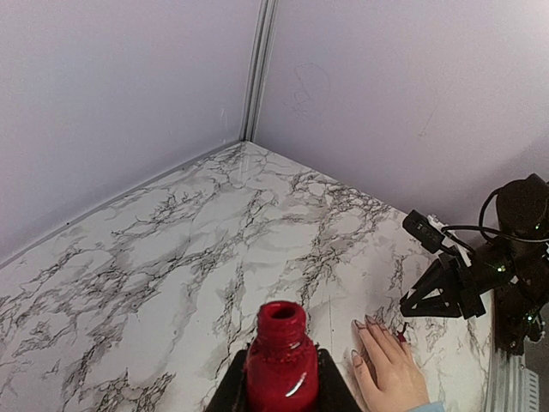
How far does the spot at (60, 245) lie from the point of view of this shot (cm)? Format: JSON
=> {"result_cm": 37.9}
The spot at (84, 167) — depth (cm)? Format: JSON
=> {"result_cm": 43.2}
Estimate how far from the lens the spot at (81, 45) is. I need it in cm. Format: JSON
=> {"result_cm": 32.3}
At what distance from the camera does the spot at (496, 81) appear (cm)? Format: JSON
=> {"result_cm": 44.8}
